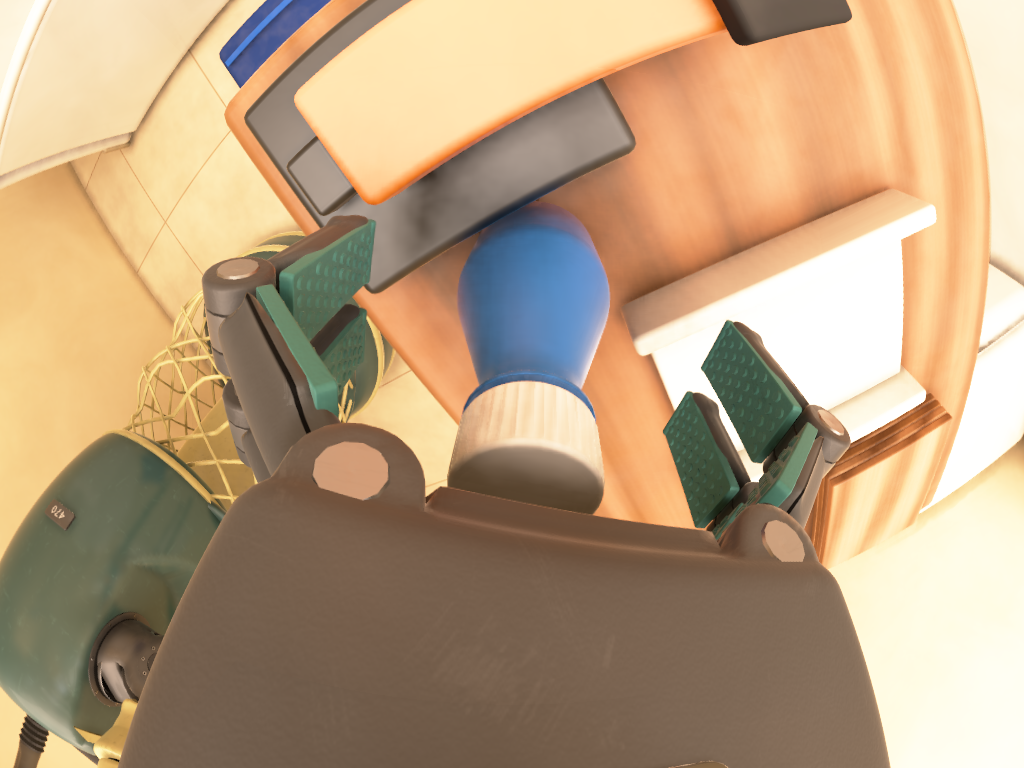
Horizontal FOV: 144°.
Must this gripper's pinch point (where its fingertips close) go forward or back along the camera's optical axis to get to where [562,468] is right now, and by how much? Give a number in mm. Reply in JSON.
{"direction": "back", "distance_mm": 64}

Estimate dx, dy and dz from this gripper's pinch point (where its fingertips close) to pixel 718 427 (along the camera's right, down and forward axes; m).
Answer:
(0.058, 0.029, -0.007)

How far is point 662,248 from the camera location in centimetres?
16.7

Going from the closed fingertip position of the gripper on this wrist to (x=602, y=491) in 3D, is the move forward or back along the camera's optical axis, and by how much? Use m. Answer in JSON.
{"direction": "back", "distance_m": 0.061}

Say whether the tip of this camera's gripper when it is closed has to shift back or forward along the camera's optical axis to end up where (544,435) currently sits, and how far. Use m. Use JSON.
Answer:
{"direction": "back", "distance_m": 0.066}

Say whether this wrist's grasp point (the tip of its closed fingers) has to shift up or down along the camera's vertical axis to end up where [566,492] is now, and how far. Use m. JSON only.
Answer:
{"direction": "down", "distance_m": 0.034}

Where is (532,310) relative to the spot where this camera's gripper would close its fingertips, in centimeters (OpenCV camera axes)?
(-0.4, -0.2, -3.3)

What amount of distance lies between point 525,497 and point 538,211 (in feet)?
0.35

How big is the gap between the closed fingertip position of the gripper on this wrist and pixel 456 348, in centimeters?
8.5

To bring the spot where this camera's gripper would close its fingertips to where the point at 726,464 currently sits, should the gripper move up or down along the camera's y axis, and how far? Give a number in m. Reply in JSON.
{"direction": "down", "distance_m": 0.039}

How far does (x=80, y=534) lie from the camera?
0.934ft

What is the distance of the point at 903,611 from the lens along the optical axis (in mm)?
620

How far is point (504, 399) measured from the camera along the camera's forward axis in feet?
0.23

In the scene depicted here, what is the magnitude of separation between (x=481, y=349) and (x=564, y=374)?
2.3cm

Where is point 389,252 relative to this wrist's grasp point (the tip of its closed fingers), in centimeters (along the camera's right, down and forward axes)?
(-5.6, -3.5, 1.8)

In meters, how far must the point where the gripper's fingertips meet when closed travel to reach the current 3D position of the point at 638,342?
0.05

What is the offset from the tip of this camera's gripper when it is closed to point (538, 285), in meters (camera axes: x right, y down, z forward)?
(-0.002, -0.010, -0.027)

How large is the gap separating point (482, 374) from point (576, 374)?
21 mm

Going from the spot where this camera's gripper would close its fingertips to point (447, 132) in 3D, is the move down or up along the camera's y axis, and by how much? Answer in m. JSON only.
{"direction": "up", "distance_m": 0.048}

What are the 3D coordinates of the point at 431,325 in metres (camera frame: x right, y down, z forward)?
(-0.040, -0.029, 0.198)
